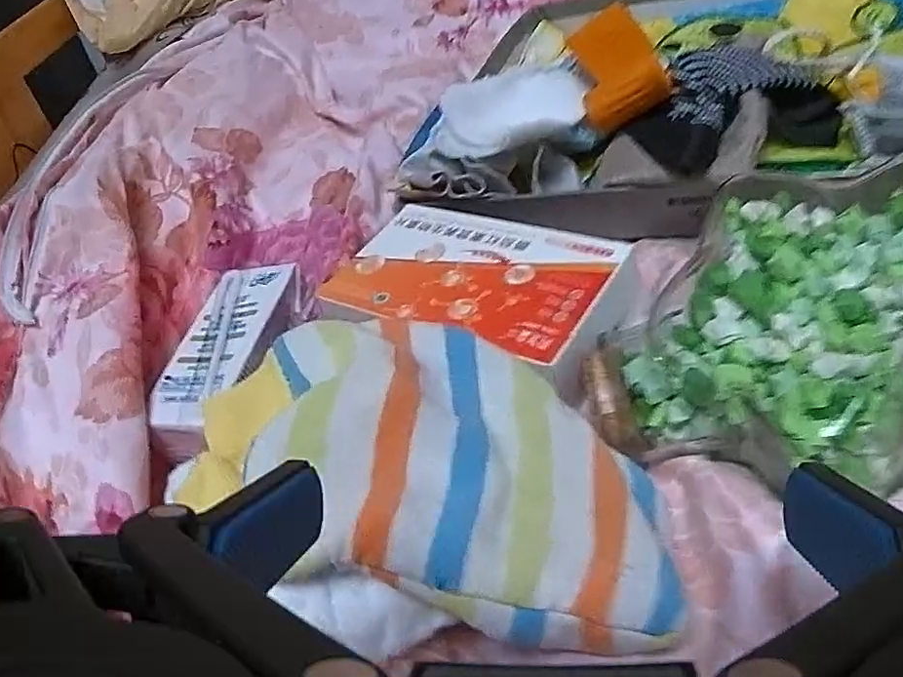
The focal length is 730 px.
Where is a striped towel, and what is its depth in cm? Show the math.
Pixel: (465, 485)
Endpoints: (269, 424), (659, 535)
Apparent size = √((659 − 269)² + (535 − 424)²) = 405 px
Physical size ≈ 12.6 cm
Depth = focal length × physical size / apparent size = 730 × 12.6 / 405 = 22.7 cm
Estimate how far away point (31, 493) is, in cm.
26.4
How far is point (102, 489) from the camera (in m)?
0.265
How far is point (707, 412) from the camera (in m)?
0.249
